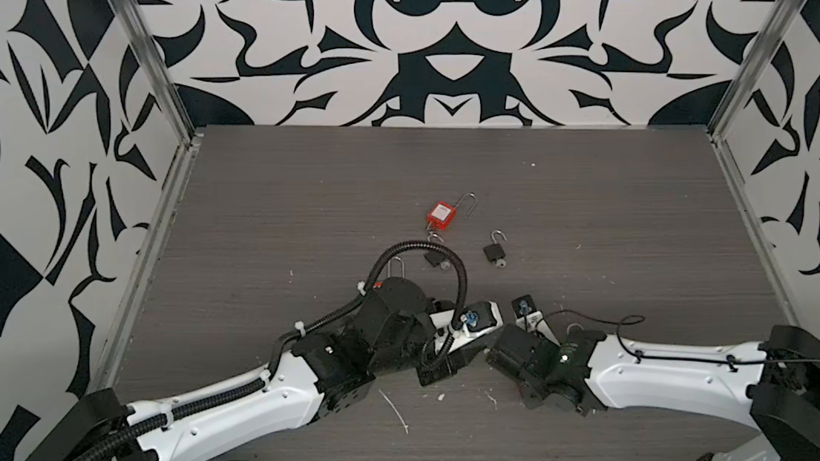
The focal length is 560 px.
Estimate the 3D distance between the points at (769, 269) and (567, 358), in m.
0.646
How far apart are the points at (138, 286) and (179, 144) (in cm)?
36.7
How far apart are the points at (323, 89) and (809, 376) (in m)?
0.988
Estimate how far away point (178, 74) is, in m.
1.172
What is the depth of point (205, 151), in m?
1.224
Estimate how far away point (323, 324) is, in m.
0.647
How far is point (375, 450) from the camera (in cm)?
83.4
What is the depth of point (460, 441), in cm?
83.6
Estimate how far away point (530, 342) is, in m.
0.697
